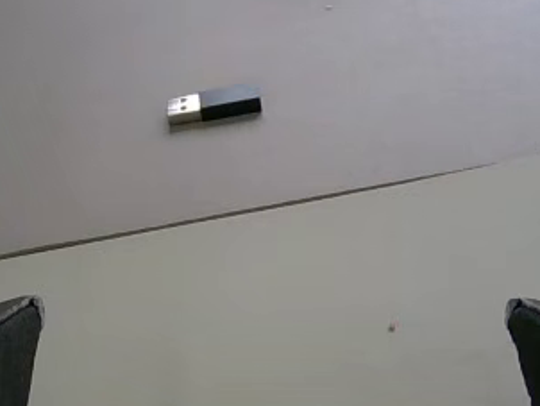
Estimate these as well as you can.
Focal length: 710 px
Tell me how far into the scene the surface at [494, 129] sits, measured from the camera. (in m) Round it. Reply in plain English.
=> The camera sees the surface at [494, 129] at a depth of 0.23 meters.
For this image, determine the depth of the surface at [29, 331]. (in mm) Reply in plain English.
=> From where the picture was taken, the surface at [29, 331] is about 96 millimeters away.
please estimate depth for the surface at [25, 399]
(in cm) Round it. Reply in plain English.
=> The z-distance from the camera to the surface at [25, 399] is 9 centimeters.
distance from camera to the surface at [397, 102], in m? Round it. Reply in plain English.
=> The camera is separated from the surface at [397, 102] by 0.25 meters.
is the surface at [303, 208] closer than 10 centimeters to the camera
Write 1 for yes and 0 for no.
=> 0
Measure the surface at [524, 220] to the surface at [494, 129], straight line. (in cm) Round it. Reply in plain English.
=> As the crow flies, the surface at [524, 220] to the surface at [494, 129] is 4 centimeters.
